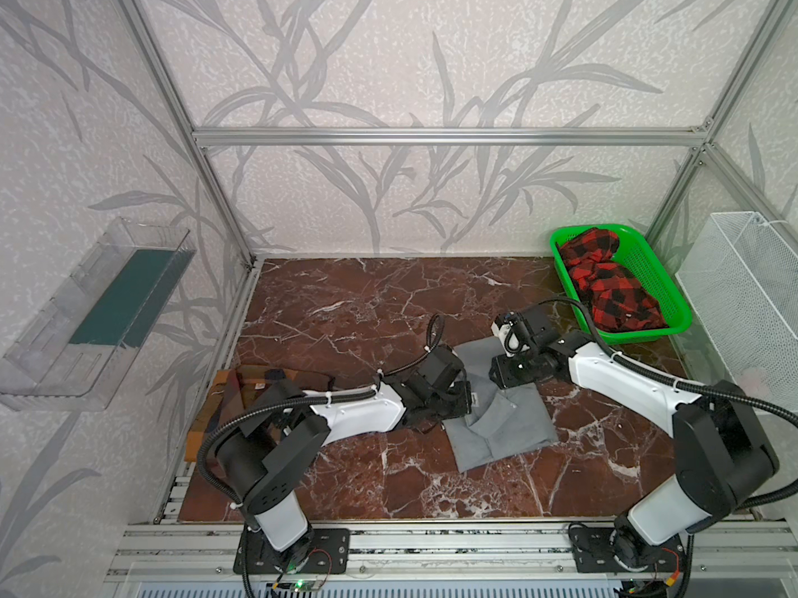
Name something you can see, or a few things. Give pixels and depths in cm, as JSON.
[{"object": "red black plaid shirt", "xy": [614, 299], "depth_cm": 106.2}, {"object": "aluminium cage frame", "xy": [204, 138], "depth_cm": 96.2}, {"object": "green plastic basket", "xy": [636, 254], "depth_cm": 117.7}, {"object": "aluminium front rail", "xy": [377, 551], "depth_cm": 76.7}]
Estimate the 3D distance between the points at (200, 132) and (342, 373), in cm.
65.8
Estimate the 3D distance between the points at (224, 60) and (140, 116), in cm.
20.5
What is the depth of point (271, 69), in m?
0.873
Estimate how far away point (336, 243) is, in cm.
125.8
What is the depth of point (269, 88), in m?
0.902
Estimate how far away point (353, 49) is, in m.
0.847
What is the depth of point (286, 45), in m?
0.839
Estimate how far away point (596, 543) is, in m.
0.760
